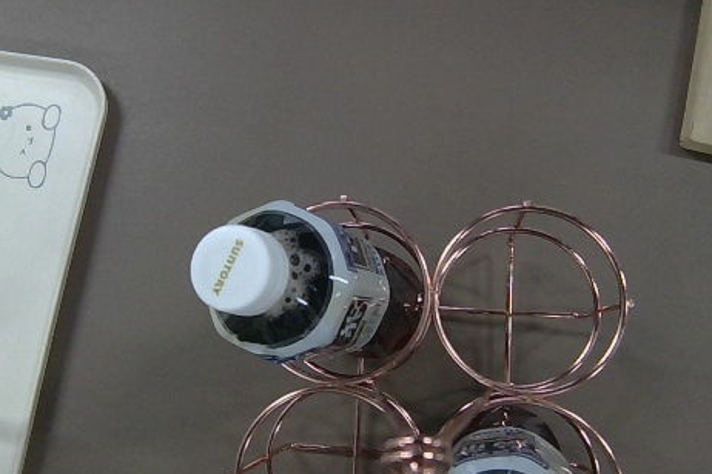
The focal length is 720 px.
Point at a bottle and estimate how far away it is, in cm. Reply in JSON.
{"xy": [293, 287], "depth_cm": 29.1}
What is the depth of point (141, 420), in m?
0.453
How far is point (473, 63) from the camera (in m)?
0.481
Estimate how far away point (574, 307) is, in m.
0.449
